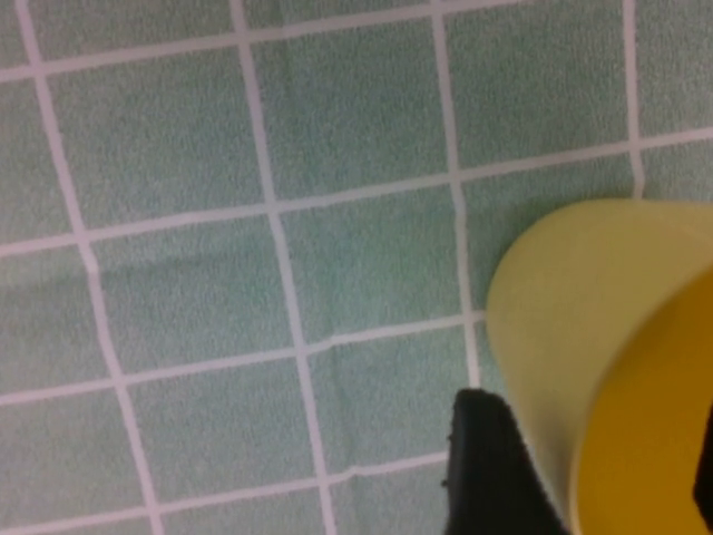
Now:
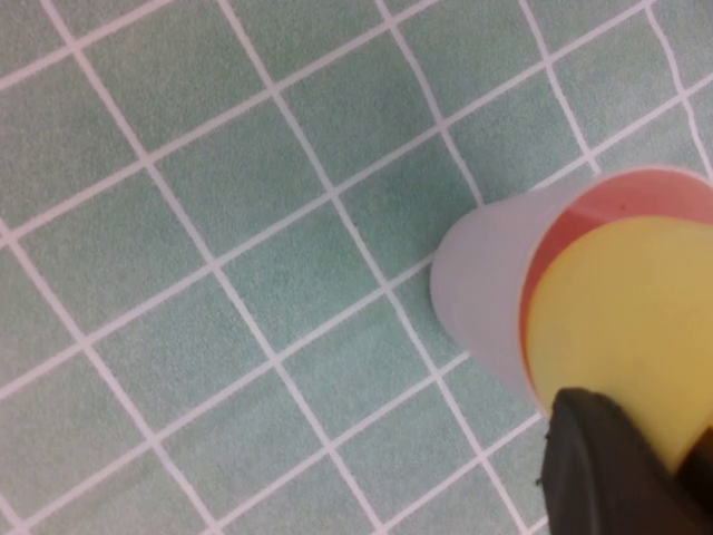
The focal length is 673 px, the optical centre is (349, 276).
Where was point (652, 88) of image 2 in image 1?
out of view
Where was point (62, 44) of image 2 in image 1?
out of view
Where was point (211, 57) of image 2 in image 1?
out of view
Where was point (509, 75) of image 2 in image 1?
out of view
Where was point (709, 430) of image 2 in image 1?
on the gripper
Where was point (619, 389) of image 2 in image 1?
moved
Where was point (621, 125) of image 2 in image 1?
out of view
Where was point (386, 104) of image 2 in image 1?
out of view
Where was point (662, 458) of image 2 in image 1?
on the gripper
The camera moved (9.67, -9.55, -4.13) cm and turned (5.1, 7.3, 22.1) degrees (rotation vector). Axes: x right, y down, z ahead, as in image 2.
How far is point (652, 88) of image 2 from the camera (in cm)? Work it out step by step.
In image 1: out of view, so can't triangulate
Estimated depth ≈ 24.9 cm
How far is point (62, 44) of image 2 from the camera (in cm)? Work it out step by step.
In image 1: out of view, so can't triangulate
Estimated depth ≈ 21.0 cm
